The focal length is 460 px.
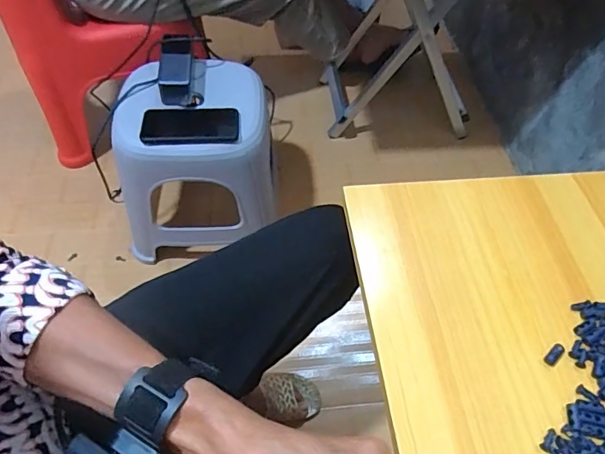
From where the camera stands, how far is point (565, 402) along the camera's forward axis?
1.097ft

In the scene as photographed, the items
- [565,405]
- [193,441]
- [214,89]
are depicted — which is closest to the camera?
[193,441]

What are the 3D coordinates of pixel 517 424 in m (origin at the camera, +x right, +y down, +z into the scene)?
(0.155, 0.142, 0.325)

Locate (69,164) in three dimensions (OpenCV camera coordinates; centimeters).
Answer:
(-55.1, -14.9, 110.2)

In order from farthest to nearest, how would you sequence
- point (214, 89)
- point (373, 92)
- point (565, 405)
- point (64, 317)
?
point (373, 92), point (214, 89), point (565, 405), point (64, 317)

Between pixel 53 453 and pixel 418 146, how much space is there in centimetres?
112.7

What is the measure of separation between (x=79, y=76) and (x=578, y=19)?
110.9 cm

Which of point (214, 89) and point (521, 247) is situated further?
point (214, 89)

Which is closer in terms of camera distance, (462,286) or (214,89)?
(462,286)

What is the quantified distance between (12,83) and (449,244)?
4.454 feet

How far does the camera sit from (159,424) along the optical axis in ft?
0.861

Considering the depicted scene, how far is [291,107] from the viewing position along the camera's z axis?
4.130 ft

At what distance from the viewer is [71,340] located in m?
0.290

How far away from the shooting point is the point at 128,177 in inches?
31.28

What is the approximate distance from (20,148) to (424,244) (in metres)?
1.113

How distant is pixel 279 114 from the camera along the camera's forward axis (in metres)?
1.246

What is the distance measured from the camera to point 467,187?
45.0 cm

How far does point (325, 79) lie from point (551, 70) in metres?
0.587

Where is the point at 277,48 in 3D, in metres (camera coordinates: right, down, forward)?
(-0.075, -0.531, 1.372)

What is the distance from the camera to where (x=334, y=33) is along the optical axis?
47.19 inches

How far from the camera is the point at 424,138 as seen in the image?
49.75 inches

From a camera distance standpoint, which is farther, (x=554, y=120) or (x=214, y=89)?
(x=554, y=120)

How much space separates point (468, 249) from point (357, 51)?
0.986m
